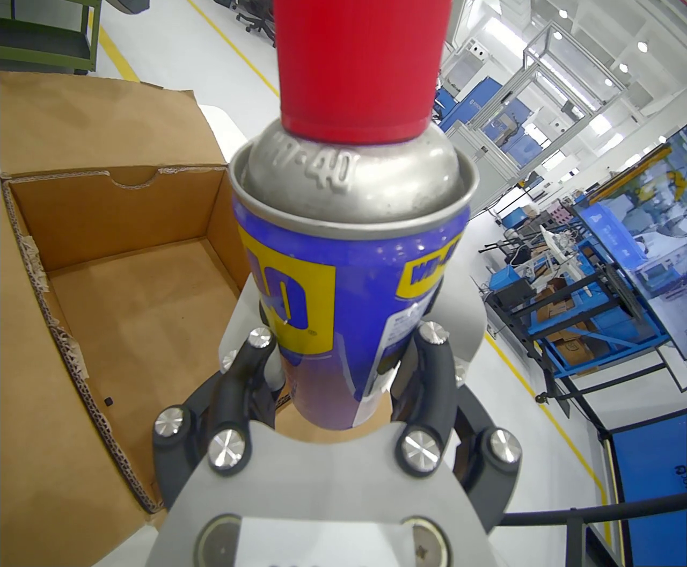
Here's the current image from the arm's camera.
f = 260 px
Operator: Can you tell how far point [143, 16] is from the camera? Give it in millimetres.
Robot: ~2026 millimetres
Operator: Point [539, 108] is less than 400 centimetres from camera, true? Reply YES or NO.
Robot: YES
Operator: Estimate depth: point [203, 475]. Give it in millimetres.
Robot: ~53 millimetres
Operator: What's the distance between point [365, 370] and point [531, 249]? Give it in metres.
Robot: ~4.225 metres
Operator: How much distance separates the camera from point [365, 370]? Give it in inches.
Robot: ~3.6 inches
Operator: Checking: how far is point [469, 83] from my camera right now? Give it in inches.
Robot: ~176.7 inches
